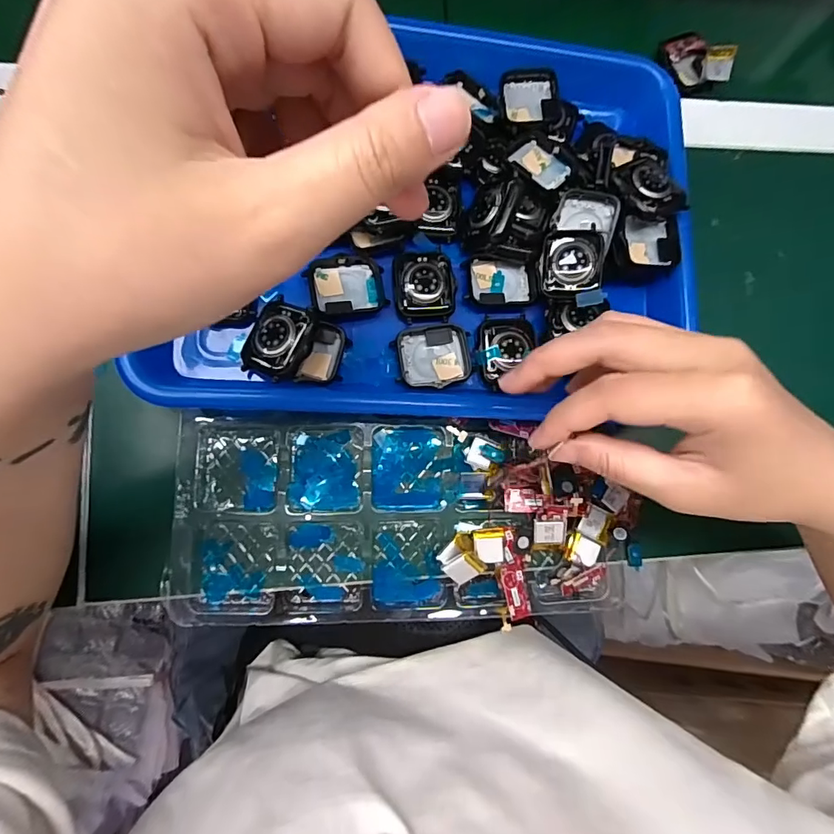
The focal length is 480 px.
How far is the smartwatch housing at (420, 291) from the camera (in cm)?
29.1
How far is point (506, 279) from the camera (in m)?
0.288
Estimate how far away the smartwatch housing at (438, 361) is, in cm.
28.8
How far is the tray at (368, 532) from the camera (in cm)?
28.3
